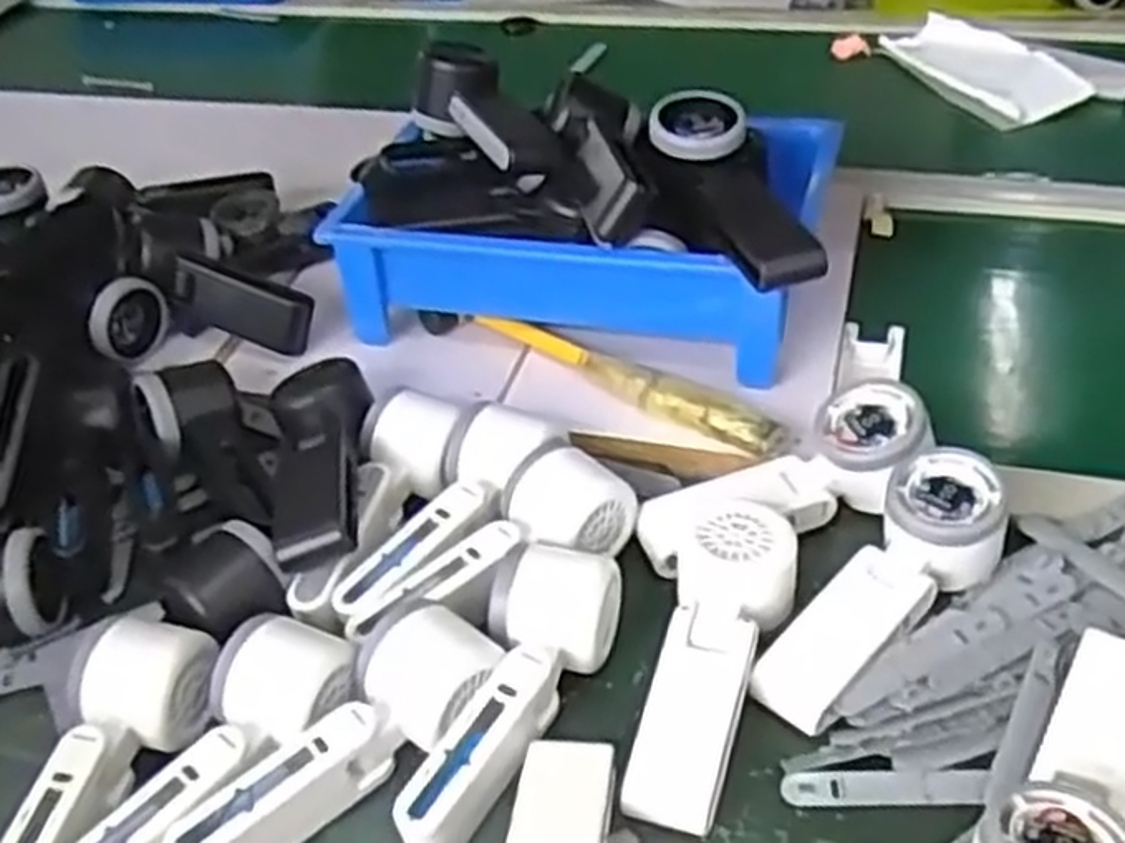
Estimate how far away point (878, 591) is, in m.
0.559
